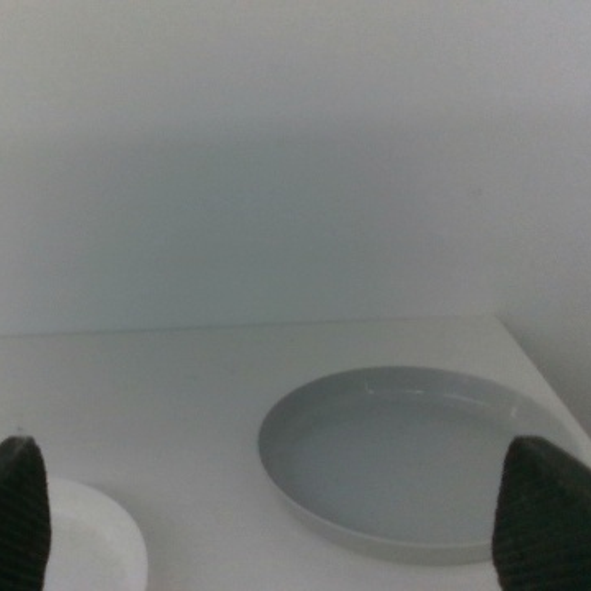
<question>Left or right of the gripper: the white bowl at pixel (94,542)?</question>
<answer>left</answer>
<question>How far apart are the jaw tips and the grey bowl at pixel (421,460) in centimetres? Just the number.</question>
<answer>36.9</answer>
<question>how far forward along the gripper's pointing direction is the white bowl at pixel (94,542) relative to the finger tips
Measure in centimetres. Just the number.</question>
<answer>22.7</answer>
